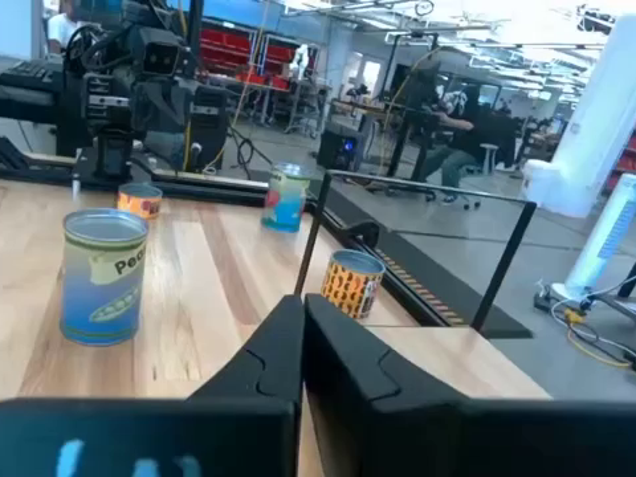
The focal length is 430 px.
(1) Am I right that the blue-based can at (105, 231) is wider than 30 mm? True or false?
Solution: true
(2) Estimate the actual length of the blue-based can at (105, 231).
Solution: approx. 114 mm
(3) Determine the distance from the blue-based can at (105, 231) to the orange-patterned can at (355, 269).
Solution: approx. 268 mm
